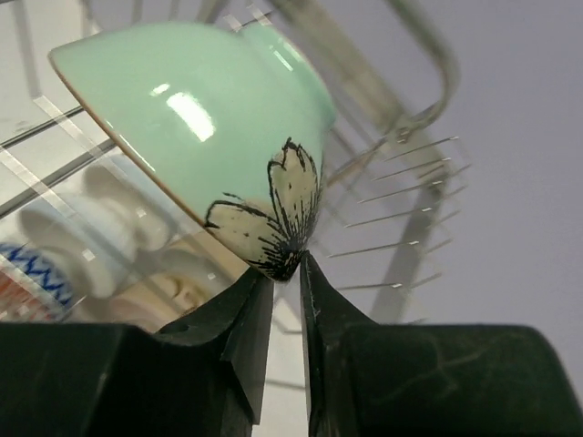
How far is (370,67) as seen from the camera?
0.968ft

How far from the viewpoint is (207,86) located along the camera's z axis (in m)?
0.105

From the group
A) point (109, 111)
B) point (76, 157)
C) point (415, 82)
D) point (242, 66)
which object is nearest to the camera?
point (109, 111)

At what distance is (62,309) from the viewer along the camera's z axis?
0.321 m

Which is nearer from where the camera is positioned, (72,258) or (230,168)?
(230,168)

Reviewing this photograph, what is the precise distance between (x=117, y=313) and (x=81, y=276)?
51 mm

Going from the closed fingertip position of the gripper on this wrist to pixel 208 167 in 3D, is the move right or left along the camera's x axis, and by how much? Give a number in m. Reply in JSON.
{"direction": "left", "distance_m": 0.020}

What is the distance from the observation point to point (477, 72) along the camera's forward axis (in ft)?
0.900

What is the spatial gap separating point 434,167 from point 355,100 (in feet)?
0.295

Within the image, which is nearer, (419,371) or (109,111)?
(419,371)

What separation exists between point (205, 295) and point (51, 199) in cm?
21.0

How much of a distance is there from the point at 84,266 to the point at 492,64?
15.78 inches

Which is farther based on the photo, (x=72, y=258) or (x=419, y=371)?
(x=72, y=258)

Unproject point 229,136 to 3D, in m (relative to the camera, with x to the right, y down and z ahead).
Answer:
(-0.020, -0.024, 0.105)

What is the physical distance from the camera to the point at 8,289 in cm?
35.7

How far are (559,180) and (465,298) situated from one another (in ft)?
0.508

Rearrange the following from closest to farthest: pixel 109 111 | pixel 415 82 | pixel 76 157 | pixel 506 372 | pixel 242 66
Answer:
pixel 506 372, pixel 109 111, pixel 242 66, pixel 415 82, pixel 76 157

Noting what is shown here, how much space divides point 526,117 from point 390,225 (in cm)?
16.5

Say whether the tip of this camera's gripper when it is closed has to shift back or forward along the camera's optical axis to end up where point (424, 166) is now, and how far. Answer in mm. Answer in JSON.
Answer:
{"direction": "forward", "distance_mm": 166}

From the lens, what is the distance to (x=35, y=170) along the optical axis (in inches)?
17.42

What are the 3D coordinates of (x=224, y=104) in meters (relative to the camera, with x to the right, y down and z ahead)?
(-0.022, -0.033, 0.106)

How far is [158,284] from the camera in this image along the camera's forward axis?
0.366 m

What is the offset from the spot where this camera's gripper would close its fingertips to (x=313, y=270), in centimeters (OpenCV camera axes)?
(1.0, 0.0, -2.9)

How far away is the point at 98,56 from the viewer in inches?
3.79

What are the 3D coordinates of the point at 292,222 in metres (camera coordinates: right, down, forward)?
(-0.002, 0.002, 0.121)

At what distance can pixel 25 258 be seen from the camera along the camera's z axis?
314mm

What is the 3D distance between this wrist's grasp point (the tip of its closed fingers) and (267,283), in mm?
30
